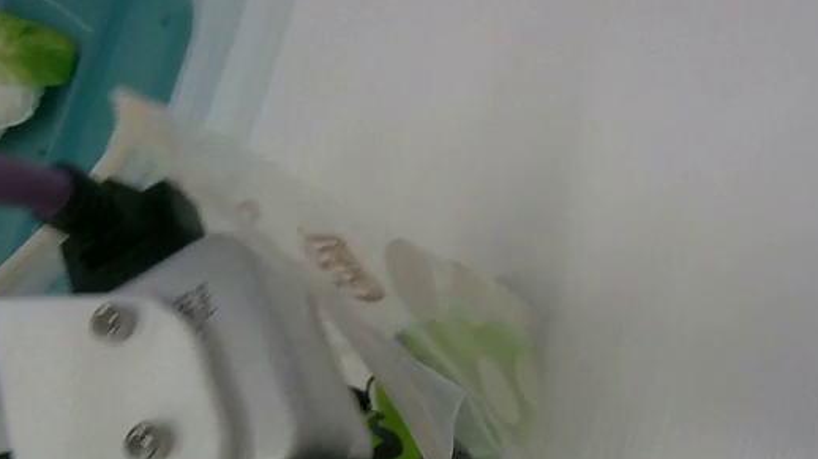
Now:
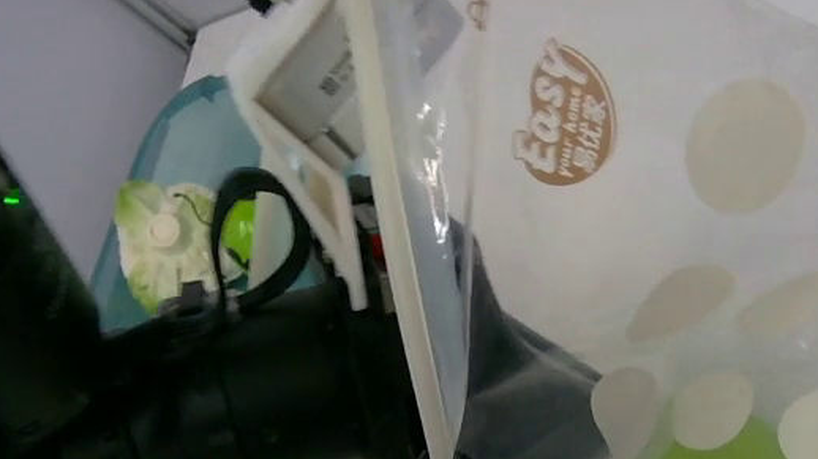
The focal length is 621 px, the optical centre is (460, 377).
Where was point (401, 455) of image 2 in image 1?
moved
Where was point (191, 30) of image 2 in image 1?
out of view
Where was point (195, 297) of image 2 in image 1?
moved
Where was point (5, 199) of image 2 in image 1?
moved
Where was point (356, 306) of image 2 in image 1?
moved
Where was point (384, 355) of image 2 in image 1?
moved
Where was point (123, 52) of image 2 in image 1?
out of view
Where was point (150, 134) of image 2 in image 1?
out of view
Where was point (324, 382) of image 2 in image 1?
moved
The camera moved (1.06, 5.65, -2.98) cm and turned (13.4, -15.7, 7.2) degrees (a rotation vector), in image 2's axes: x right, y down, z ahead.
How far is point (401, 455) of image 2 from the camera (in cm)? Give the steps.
In image 1: it moved, so can't triangulate
Depth by eye ≈ 16.7 cm
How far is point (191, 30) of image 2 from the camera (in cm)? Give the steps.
In image 1: out of view, so can't triangulate
Depth by eye ≈ 81.3 cm
